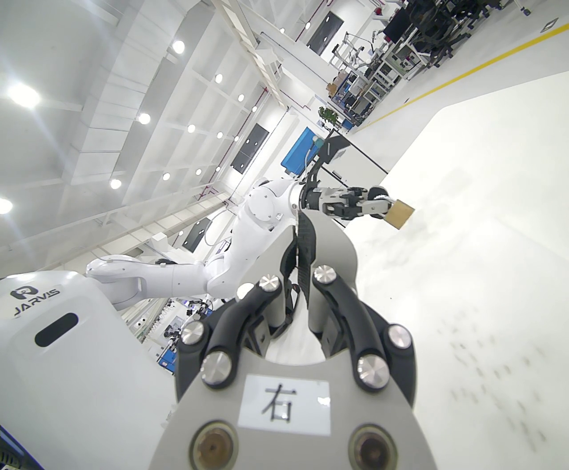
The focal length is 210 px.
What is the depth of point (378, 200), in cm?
35.7
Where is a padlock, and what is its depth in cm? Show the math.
Pixel: (399, 213)
Edge pixels: (392, 225), (405, 204)
Span in pixels = sqrt((405 - 392)^2 + (225 - 204)^2) = 25 px
Actual span: about 3.9 cm
Depth = focal length * actual span / span in pixels = 210 * 3.9 / 25 = 32.8 cm
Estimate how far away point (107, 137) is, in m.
3.032
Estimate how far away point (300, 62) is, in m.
4.819
